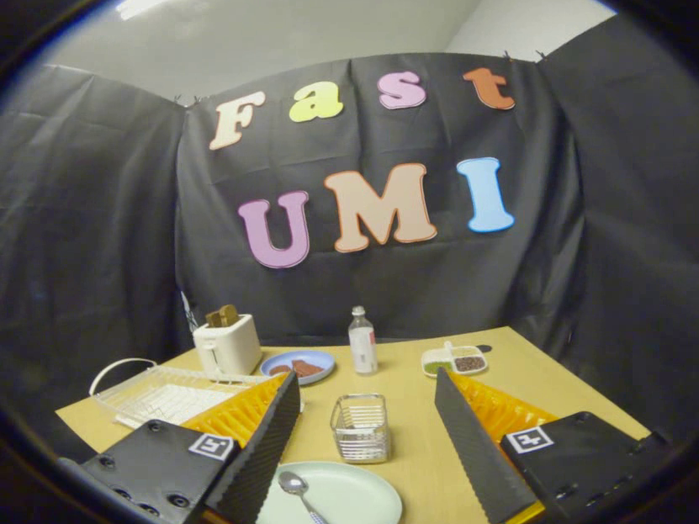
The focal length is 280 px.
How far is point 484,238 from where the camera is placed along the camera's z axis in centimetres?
82.4

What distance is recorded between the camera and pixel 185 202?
1.036 meters

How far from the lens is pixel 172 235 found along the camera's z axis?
103.6 cm

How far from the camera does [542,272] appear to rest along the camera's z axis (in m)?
0.747

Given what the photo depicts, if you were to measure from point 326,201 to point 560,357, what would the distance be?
107.9 centimetres

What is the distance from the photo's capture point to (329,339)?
1.012 meters

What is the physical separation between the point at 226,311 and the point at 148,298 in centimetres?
48.4

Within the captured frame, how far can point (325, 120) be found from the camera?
0.912 metres

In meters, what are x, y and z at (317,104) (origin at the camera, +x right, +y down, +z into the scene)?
(-0.139, -0.704, 0.908)

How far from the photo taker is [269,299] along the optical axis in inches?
40.98

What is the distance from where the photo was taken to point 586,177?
2.047 ft

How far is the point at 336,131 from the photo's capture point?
0.907 meters

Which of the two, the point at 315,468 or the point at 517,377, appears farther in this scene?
the point at 517,377

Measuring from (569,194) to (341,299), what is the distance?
3.018 feet

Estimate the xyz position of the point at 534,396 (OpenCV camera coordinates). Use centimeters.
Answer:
(32.7, 27.9, 35.5)

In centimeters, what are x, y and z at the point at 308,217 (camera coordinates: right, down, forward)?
(-14.8, -18.2, 96.3)

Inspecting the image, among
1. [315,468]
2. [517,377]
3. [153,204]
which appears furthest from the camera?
[153,204]

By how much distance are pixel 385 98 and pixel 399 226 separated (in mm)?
571

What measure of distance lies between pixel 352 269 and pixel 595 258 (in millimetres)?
856

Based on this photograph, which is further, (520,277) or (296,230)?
(296,230)

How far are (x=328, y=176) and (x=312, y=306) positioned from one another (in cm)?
54.8

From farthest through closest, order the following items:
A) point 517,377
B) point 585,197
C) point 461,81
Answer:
point 461,81
point 585,197
point 517,377

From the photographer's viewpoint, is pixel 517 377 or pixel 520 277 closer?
pixel 517 377
